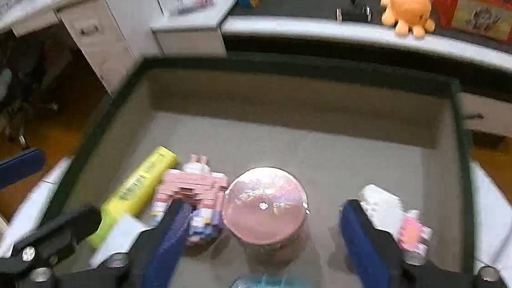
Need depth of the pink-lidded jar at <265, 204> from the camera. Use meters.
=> It's 0.141 meters away.
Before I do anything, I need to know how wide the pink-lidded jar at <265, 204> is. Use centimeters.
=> 4.5 centimeters, roughly.
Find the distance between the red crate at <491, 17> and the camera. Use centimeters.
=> The camera is 67.7 centimeters from the red crate at <491, 17>.
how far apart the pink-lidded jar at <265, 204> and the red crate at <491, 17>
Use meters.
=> About 1.052 meters.
